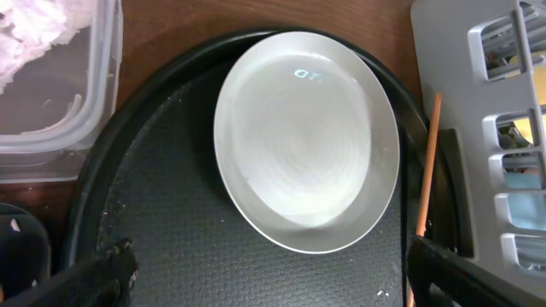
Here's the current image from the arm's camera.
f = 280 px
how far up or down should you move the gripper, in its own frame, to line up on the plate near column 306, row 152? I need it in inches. down by 1.4
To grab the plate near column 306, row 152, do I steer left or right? right
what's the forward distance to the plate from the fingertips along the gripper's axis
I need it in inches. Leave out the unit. 6.1
